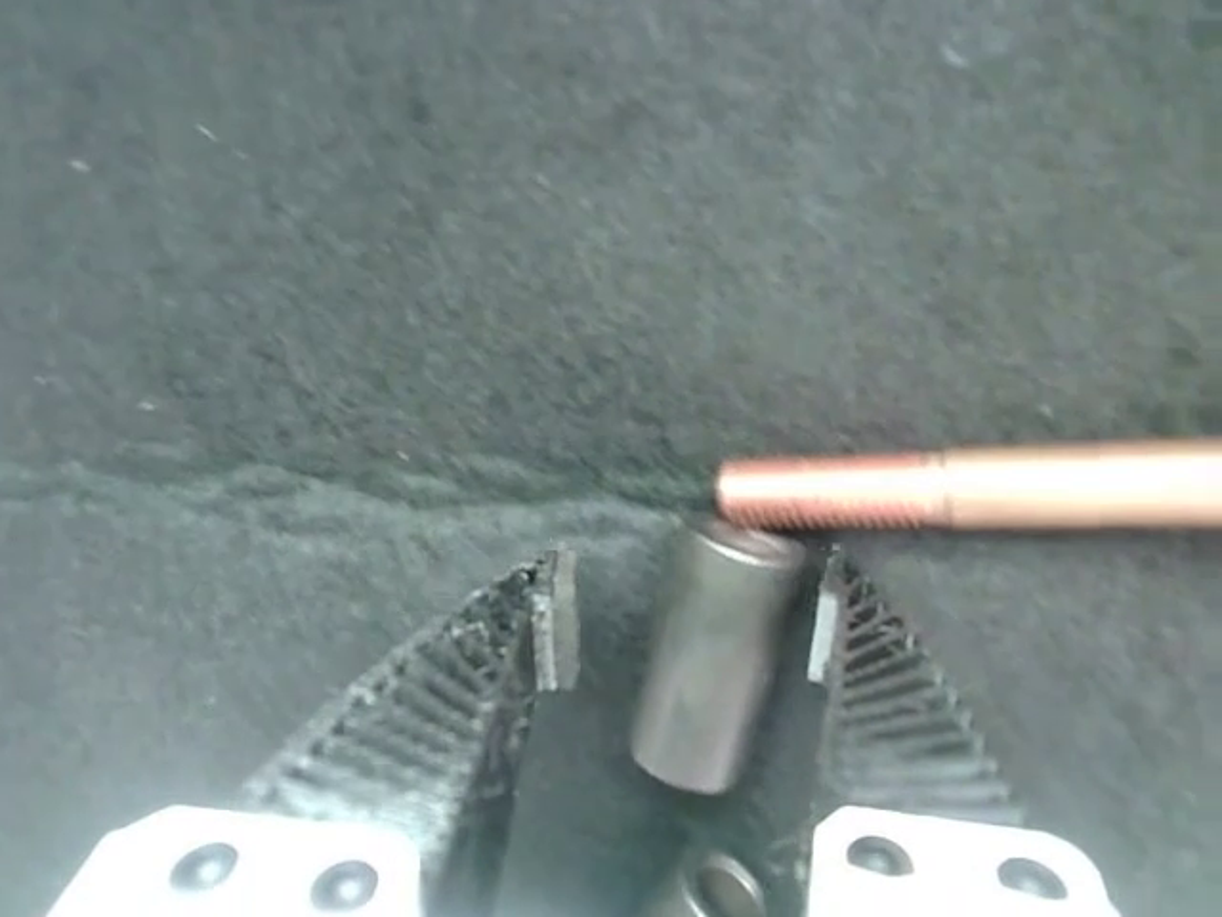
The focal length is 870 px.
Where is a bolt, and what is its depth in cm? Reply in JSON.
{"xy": [974, 488], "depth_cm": 12.2}
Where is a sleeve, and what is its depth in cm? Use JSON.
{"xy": [711, 660], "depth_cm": 13.3}
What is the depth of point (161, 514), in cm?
19.0
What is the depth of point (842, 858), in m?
0.075
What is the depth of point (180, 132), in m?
0.172
